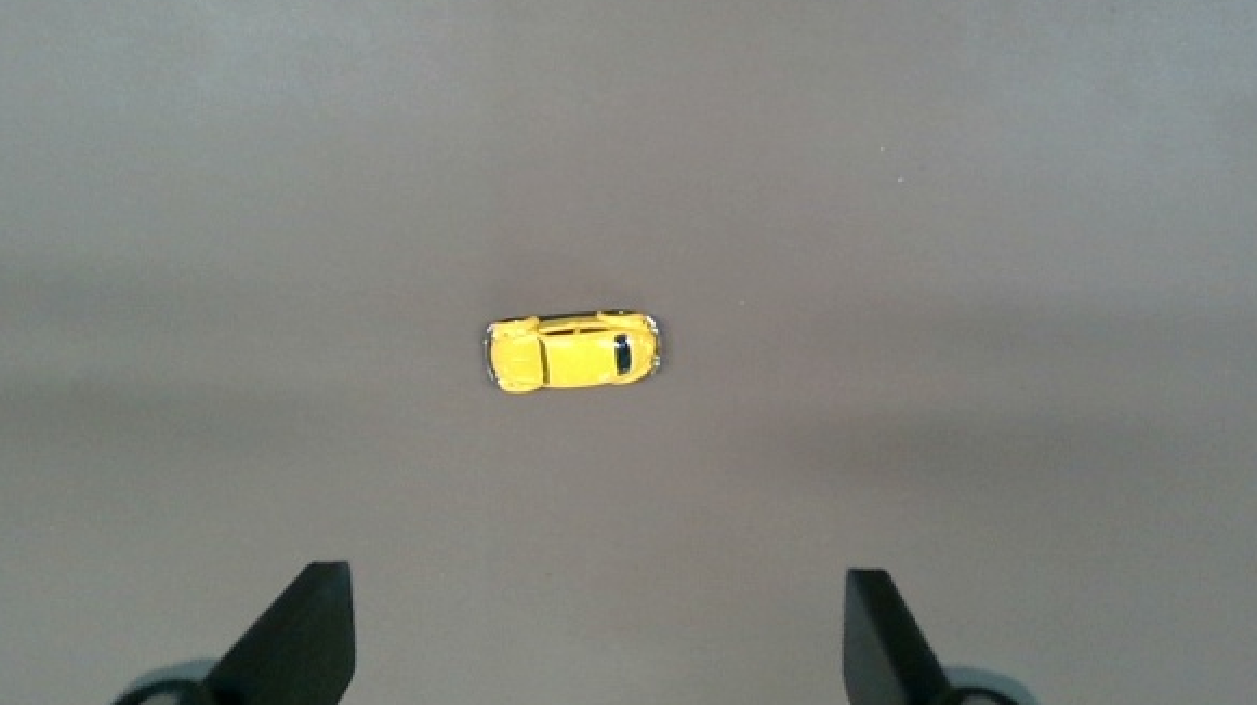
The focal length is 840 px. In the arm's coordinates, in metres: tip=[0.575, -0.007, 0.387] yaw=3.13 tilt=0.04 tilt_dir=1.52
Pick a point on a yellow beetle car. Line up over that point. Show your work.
Yellow beetle car: at (596, 349)
Spot straight below the gripper: (639, 281)
Gap right in the image ≈ -0.028 m
Gap up in the image ≈ -0.036 m
Image right, in the arm's axes = (cos(yaw), sin(yaw)) = (cos(3.13), sin(3.13)) = (-1.000, 0.012)
Image up, in the arm's axes = (-sin(yaw), cos(yaw)) = (-0.012, -1.000)
Move = gap right · image right + gap up · image up = -0.028 · (-1.000, 0.012) + (-0.036) · (-0.012, -1.000) = (0.028, 0.036) m
New position = tip + move = (0.575, -0.007) + (0.028, 0.036) = (0.603, 0.029) m
Length of the move = √(0.028² + 0.036²) = 0.046 m
Lined up before moving (within 0.02 m)? 0.046 ≥ 0.02, so no
